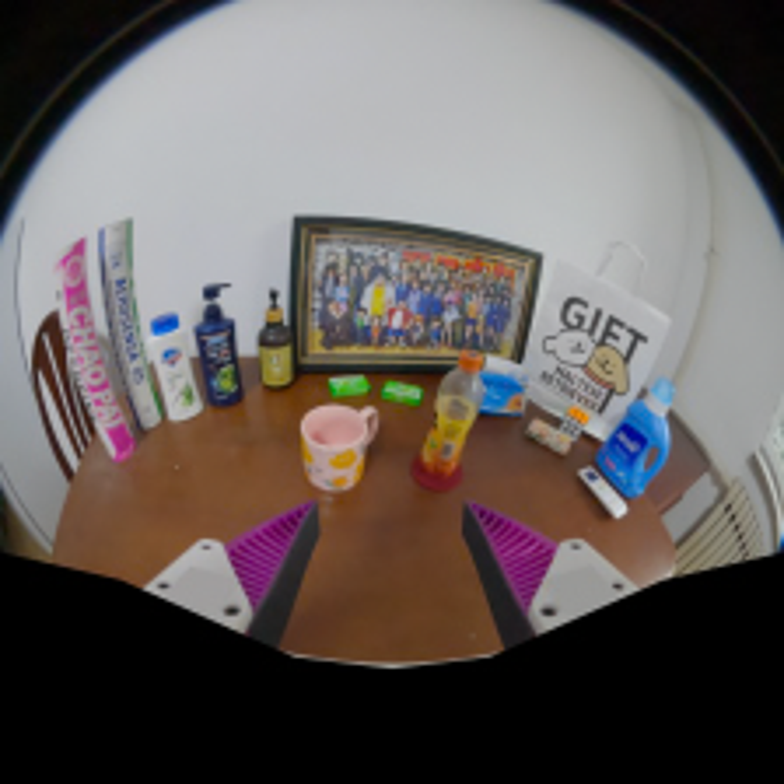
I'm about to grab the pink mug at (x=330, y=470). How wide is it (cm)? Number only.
8.5
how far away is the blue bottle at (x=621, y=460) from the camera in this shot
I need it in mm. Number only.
485
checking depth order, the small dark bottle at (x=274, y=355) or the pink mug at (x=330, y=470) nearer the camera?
pink mug
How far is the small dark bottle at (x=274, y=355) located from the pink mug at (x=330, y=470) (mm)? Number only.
282
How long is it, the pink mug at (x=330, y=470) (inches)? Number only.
4.8
